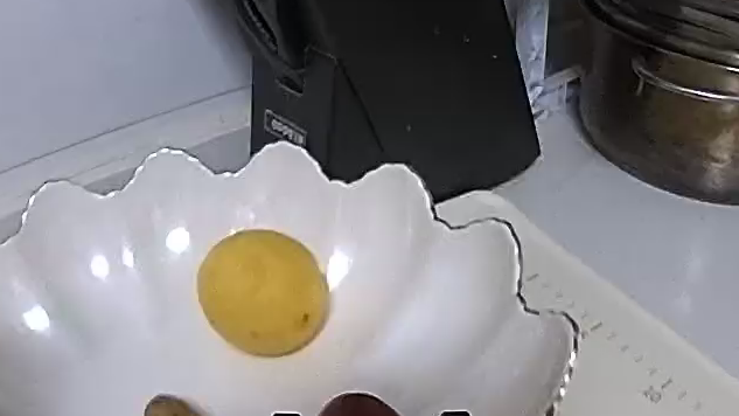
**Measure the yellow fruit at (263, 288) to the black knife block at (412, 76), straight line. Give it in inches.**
Around 5.5 in.

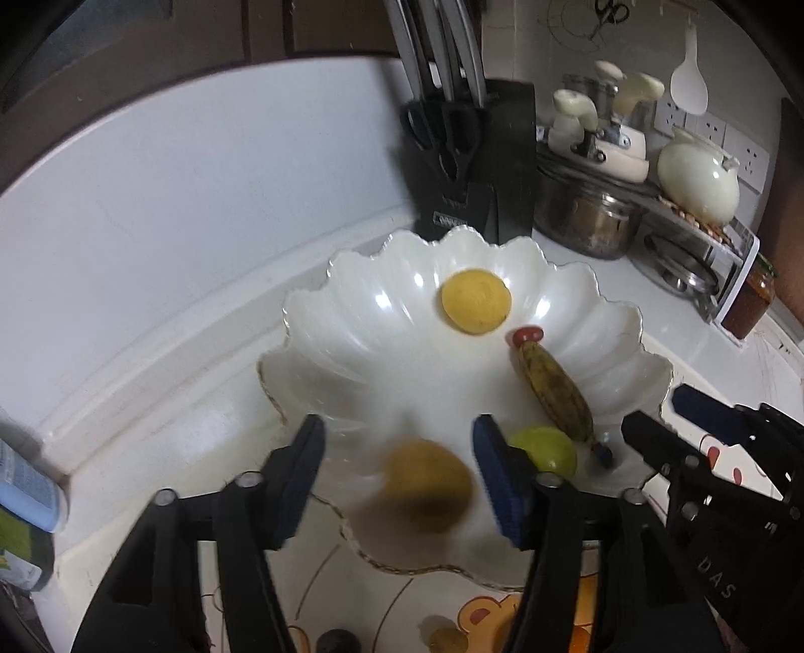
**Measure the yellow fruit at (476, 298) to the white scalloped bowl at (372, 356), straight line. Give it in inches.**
Around 3.8 in.

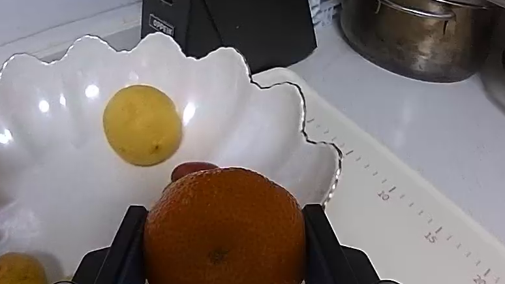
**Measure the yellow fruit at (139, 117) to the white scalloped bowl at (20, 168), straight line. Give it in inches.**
Around 4.4 in.

